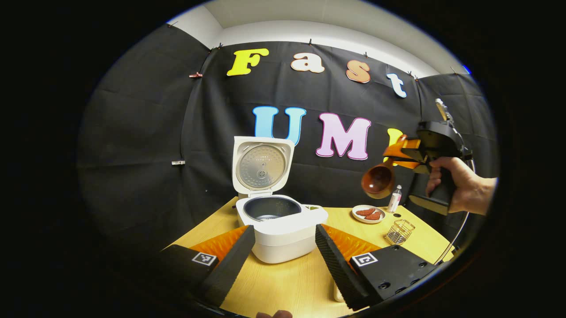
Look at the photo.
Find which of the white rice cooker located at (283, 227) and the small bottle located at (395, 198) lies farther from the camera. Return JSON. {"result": "small bottle"}
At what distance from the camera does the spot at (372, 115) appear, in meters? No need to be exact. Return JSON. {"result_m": 0.79}
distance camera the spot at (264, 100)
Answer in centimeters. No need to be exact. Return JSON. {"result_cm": 84}
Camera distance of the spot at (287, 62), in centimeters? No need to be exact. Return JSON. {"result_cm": 80}
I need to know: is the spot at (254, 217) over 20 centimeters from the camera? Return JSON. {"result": true}
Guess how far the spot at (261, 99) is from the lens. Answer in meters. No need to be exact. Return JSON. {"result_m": 0.84}
